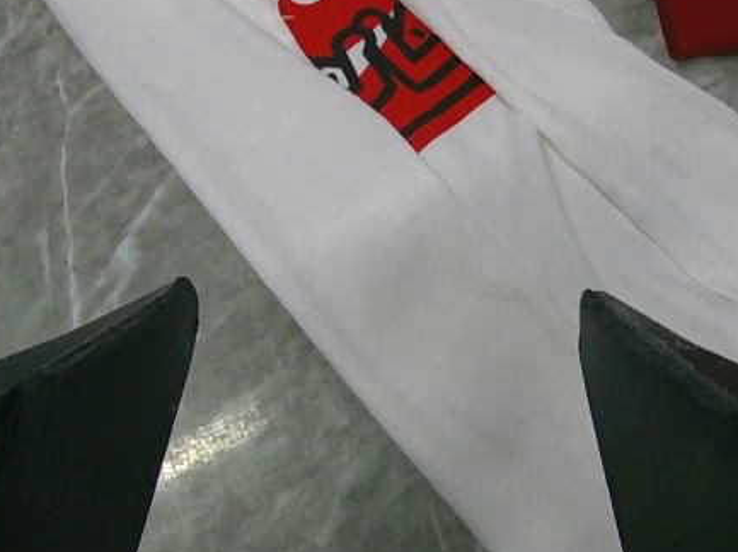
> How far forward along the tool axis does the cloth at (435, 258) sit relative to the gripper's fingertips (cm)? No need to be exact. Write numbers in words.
Thirteen centimetres
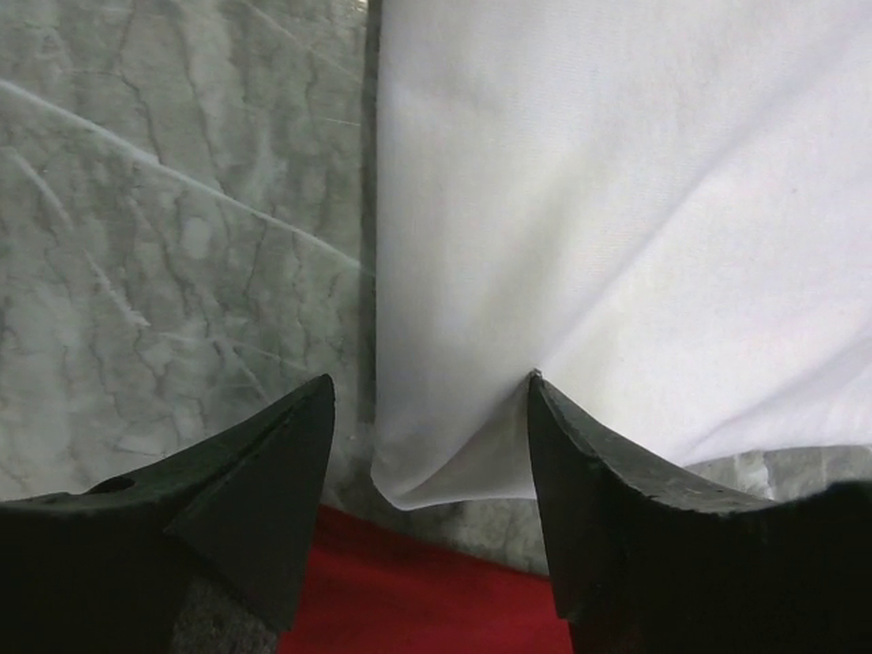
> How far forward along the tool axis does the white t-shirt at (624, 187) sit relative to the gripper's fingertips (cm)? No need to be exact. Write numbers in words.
Two centimetres
